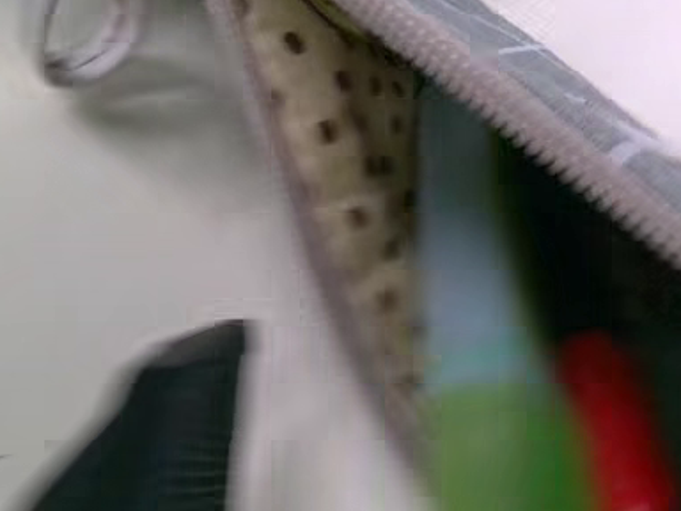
Distance between the red marker @ (614, 442) and the point at (144, 369) please
Round it.
=> 2 inches
I want the one farther from the camera, the point at (123, 190) or the red marker @ (614, 442).
=> the point at (123, 190)
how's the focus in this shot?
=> It's quite blurry, especially the items toward the bottom.
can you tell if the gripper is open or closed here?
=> Can't tell from this view
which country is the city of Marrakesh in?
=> Morocco
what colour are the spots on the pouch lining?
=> The spots are dark brown.
